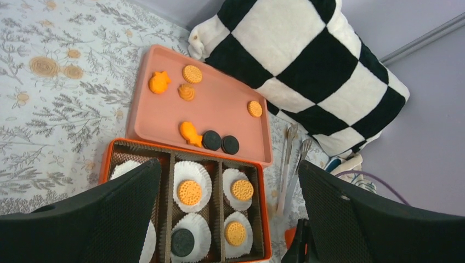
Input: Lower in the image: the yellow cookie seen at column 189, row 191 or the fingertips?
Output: The yellow cookie seen at column 189, row 191
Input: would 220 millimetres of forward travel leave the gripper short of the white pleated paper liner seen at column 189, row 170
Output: No
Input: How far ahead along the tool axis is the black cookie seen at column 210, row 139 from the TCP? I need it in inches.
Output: 9.4 inches
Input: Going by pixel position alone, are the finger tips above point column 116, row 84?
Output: No
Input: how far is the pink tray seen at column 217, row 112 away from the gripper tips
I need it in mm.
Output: 427 millimetres
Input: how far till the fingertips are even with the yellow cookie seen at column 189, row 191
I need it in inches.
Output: 4.9 inches
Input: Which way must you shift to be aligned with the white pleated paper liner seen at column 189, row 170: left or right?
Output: Left
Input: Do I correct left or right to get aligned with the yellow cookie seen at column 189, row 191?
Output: Left
